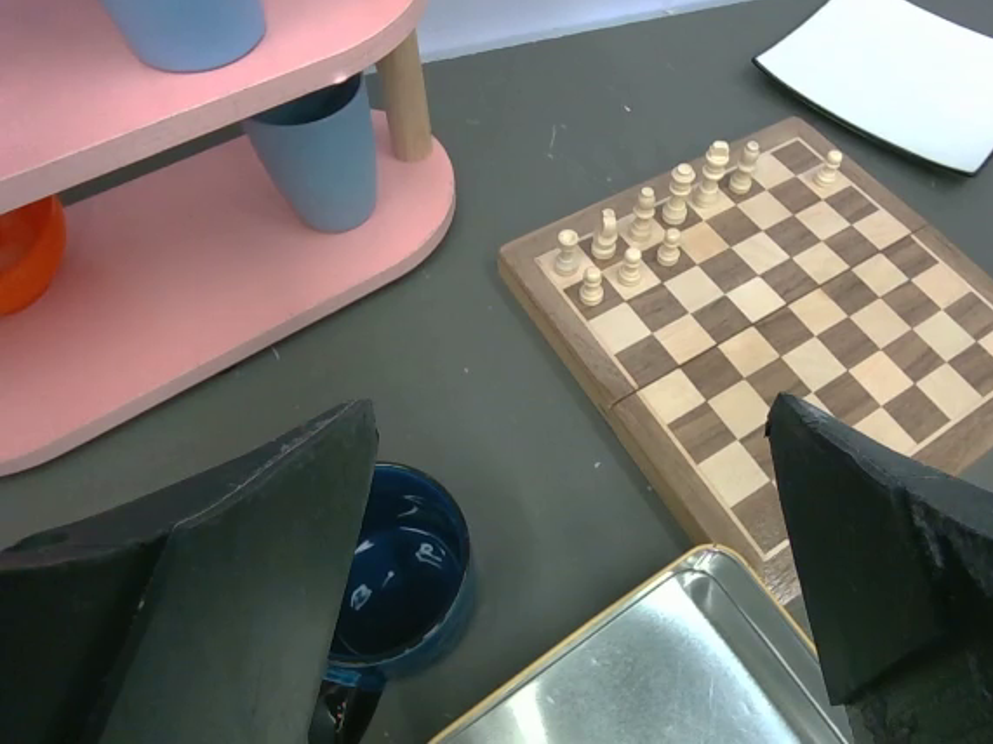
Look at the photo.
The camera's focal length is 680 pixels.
[request] Given the fingertips' 20 centimetres straight-line range, does the board located at (813, 291) lie out of range?
Options: No | Yes
[reply] Yes
[request] Advancing 10 centimetres: do the gripper fingertips stop short of the pale cream chessmen located at (673, 214)?
Options: No | Yes
[reply] Yes
[request] which direction should the gripper slide sideways so it gets farther from the pale cream chessmen located at (673, 214)?
Options: left | right
[reply] left
